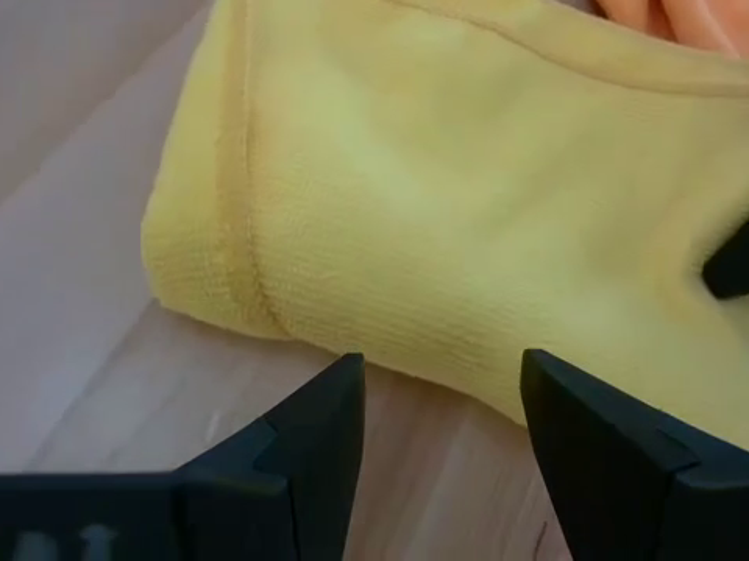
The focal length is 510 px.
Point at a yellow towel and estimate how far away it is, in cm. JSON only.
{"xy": [464, 173], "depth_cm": 13.9}
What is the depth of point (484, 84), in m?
0.15
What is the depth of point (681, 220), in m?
0.15
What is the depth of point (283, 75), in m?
0.13
